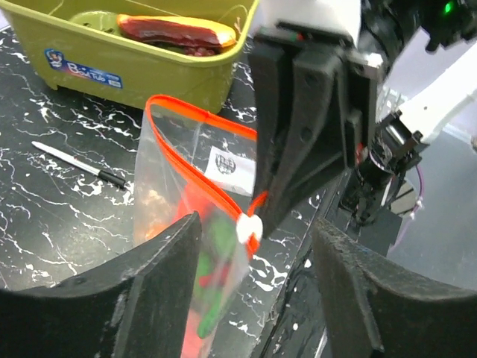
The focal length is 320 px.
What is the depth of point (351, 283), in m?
0.084
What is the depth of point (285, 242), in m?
0.505
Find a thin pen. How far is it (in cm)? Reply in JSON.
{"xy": [79, 164], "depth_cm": 49.5}
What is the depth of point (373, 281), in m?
0.074
